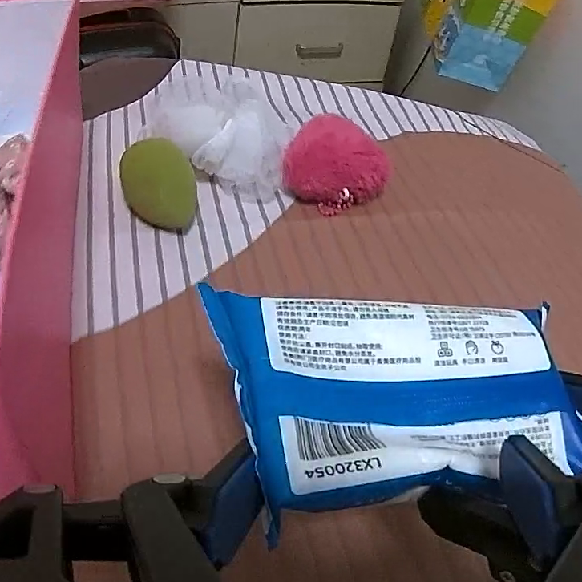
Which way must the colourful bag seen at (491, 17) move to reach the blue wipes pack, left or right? Left.
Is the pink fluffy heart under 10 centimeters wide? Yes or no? Yes.
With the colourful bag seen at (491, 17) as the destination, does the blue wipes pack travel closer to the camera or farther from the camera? Farther.
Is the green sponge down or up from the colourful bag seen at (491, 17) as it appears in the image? Down.
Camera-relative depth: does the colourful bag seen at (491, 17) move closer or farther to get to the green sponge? Closer.
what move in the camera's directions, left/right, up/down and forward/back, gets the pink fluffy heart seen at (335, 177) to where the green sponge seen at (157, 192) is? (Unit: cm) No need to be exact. Left by 9 centimeters, then down by 1 centimeter, then back by 4 centimeters.
